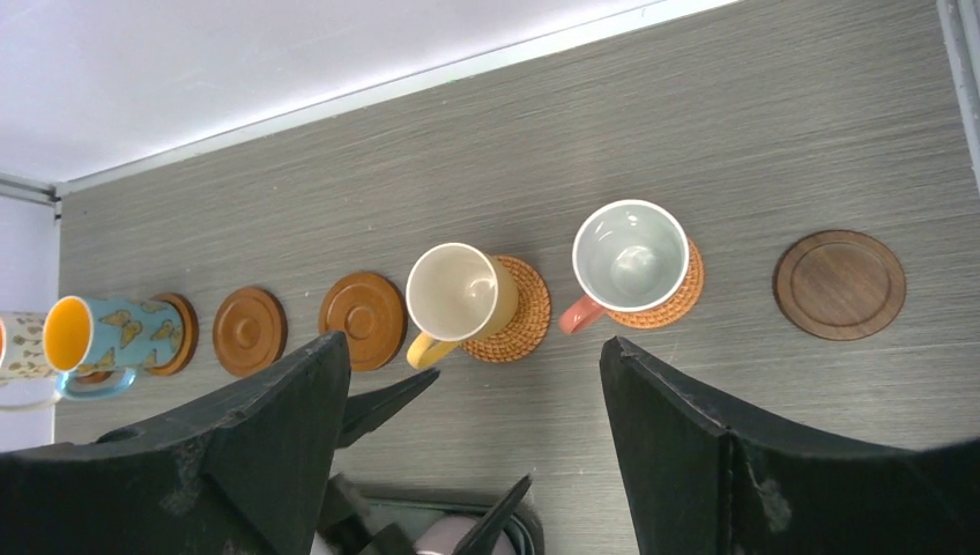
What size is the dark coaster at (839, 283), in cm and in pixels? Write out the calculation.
Physical size ≈ 9.0 cm
Edge pixels: (839, 230), (839, 340)
Size in the image = 340 − 230 = 110 px
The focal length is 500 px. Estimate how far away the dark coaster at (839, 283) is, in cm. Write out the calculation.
Depth = focal length × physical size ÷ size in the image = 500 × 9.0 ÷ 110 = 40.9 cm
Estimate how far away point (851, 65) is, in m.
0.421
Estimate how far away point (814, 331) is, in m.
0.405
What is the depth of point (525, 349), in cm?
48.8
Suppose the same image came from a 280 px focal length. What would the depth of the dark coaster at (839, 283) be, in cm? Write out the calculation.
Depth = focal length × physical size ÷ size in the image = 280 × 9.0 ÷ 110 = 22.9 cm
